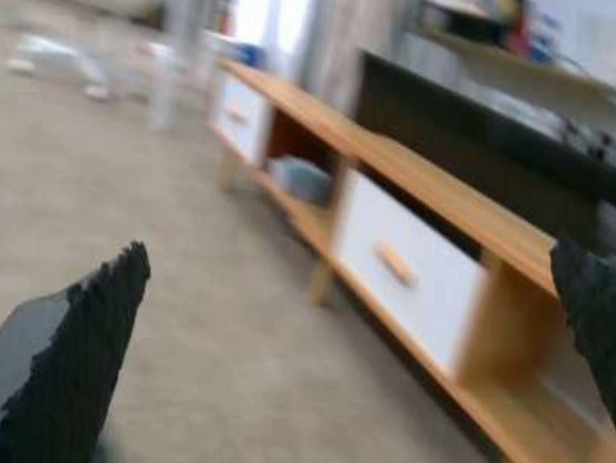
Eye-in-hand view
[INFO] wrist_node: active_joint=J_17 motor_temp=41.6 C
Q: From the camera's point of view, how much farther is the point at (538, 40) than the cabinet seen at (424, 242)? Round it.
A: 130 cm
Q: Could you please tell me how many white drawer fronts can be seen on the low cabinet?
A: There are two white drawer fronts on the low cabinet.
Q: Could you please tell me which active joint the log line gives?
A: The active joint is J_17.
Q: Give me the range from the camera to the point at (438, 40). Round it.
A: 288 cm
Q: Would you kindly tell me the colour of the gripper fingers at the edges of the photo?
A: The gripper fingers are dark grey to black.
Q: how far away is the point at (104, 249) from the camera in this shot
Round it.
A: 132 cm
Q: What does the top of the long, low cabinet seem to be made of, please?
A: The top of the cabinet seems to be made of wood.
Q: The point at (237, 108) vs the point at (161, 361), which is nearer the lens?
A: the point at (161, 361)
